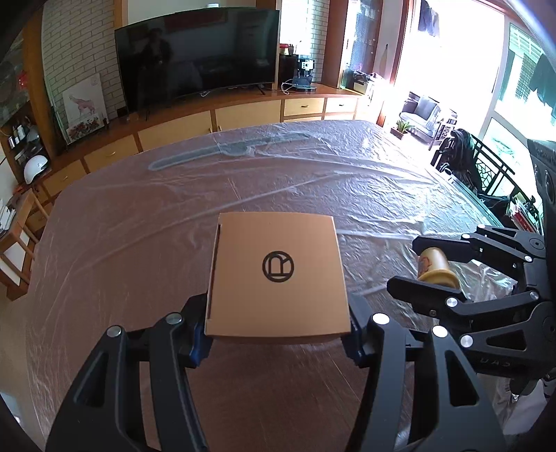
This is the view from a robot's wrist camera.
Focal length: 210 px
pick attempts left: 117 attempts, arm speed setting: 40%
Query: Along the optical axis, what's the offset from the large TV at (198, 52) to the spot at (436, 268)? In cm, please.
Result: Roughly -96.6 cm.
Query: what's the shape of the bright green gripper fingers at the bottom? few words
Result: they're black, not green
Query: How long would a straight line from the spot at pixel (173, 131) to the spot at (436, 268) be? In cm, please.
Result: Just about 157.4 cm.
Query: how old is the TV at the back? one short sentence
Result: I can't tell its age from a photo.
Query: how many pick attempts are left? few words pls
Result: 117 attempts
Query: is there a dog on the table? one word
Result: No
